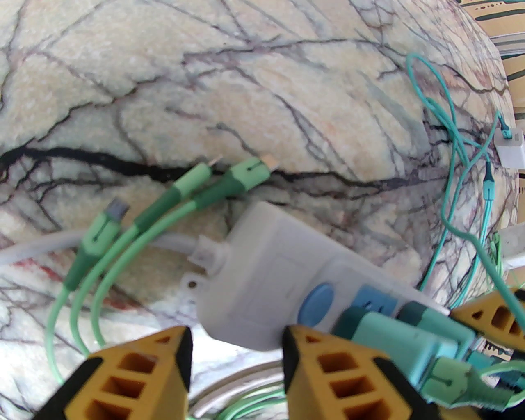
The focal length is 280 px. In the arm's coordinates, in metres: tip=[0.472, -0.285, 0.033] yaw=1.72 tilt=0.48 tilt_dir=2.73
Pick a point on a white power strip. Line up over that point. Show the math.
White power strip: pixel (281, 264)
Spot straight below the gripper: (224, 328)
Error right in the image ≈ 0.017 m
Error up in the image ≈ 0.026 m
Image right, in the arm's axes = (cos(yaw), sin(yaw)) = (cos(1.72), sin(1.72)) = (-0.149, 0.989)
Image up, in the arm's axes = (-sin(yaw), cos(yaw)) = (-0.989, -0.149)
Move = error right × image right + error up × image up = 0.017 × (-0.149, 0.989) + 0.026 × (-0.989, -0.149) = (-0.028, 0.013) m
Target = tip + move = (0.472, -0.285) + (-0.028, 0.013) = (0.444, -0.272) m
Distance to move = √((-0.028)² + 0.013²) = 0.031 m
Already lined up (within 0.02 m)? 0.031 ≥ 0.02, so no
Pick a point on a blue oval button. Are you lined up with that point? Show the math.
Blue oval button: pixel (316, 305)
Spot straight below the gripper: (224, 328)
Error right in the image ≈ 0.033 m
Error up in the image ≈ 0.008 m
Image right, in the arm's axes = (cos(yaw), sin(yaw)) = (cos(1.72), sin(1.72)) = (-0.149, 0.989)
Image up, in the arm's axes = (-sin(yaw), cos(yaw)) = (-0.989, -0.149)
Move = error right × image right + error up × image up = 0.033 × (-0.149, 0.989) + 0.008 × (-0.989, -0.149) = (-0.013, 0.031) m
Target = tip + move = (0.472, -0.285) + (-0.013, 0.031) = (0.459, -0.254) m
Distance to move = √((-0.013)² + 0.031²) = 0.034 m
Lined up (within 0.02 m)? 0.034 ≥ 0.02, so no
